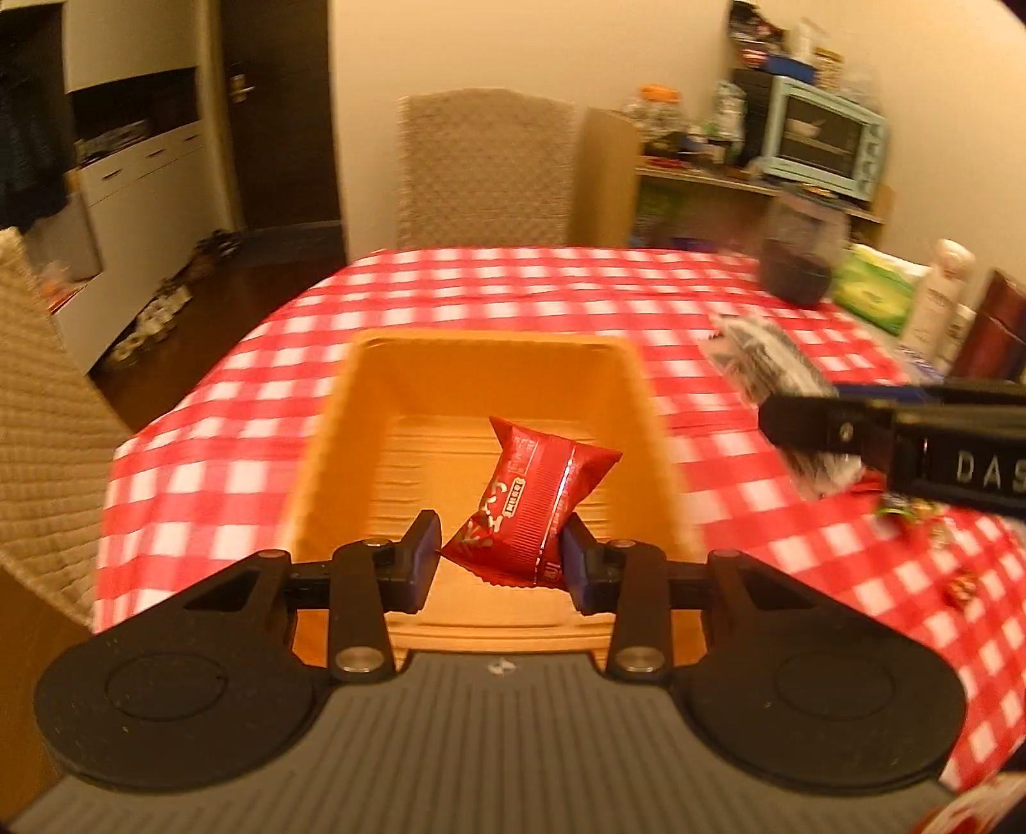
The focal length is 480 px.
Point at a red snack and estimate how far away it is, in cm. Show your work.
Pixel: (543, 476)
Opposite edges: (501, 584), (556, 435)
Size in the image = sqrt((556 - 501)^2 + (584 - 435)^2) = 159 px
Real size ≈ 5.0 cm
Distance from the camera = focal length * real size / size in the image = 480 * 5.0 / 159 = 15.1 cm
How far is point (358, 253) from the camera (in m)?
1.418
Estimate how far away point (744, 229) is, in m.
1.317
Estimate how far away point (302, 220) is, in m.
2.804
